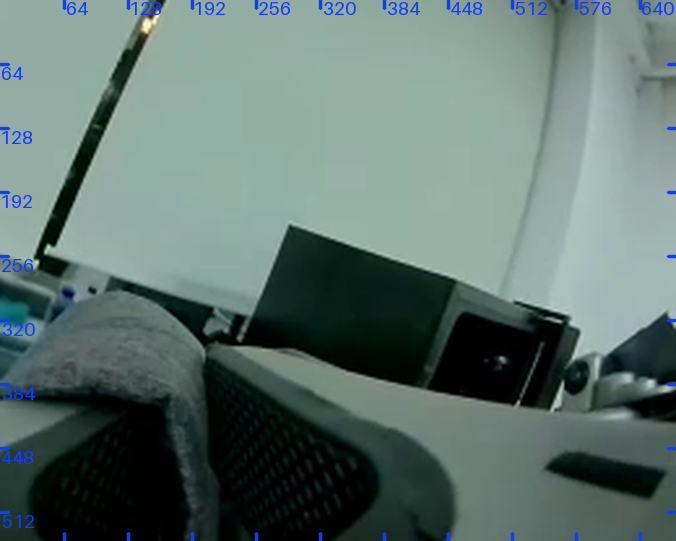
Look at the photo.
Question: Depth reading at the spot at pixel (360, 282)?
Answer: 0.58 meters, roughly.

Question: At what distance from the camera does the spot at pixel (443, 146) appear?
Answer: Approximately 1.32 meters.

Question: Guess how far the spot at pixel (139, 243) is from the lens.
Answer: Somewhere near 0.78 meters.

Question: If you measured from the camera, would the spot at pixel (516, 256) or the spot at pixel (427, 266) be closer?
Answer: That would be the spot at pixel (427, 266).

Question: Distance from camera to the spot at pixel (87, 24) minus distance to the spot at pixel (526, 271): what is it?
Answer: I'd say -1.22 meters.

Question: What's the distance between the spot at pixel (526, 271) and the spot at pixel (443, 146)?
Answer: ~0.77 meters

